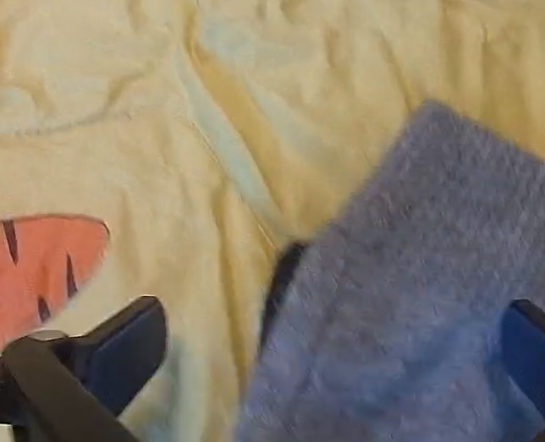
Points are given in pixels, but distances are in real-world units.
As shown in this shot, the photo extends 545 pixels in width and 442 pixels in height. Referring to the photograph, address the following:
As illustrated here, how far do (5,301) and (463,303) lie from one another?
0.454ft

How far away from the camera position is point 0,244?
0.630ft

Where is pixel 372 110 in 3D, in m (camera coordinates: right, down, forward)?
(0.033, -0.037, 0.205)

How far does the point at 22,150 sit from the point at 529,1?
0.645 feet

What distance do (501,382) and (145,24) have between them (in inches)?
6.61

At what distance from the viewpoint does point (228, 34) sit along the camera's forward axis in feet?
0.702

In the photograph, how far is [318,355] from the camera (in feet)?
0.533

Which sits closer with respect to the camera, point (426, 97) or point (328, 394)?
point (328, 394)

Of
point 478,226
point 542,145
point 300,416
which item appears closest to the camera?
point 300,416

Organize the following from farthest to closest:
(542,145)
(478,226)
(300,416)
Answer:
1. (542,145)
2. (478,226)
3. (300,416)

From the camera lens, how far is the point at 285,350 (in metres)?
0.163

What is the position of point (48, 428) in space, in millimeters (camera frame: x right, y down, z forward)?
(-27, 25, 70)

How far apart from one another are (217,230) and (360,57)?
0.078 meters

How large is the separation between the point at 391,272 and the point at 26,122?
0.132 m

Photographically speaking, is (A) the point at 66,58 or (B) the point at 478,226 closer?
(B) the point at 478,226

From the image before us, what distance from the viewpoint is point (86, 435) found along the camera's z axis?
6.9cm

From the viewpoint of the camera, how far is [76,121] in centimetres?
20.6

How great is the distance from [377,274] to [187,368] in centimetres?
6.2

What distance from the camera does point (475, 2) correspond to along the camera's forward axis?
0.720 feet

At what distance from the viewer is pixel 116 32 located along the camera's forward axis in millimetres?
216

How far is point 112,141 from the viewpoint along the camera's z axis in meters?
0.203

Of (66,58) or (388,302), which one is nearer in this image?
(388,302)

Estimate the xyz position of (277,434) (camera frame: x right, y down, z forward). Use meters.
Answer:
(0.000, 0.055, 0.157)
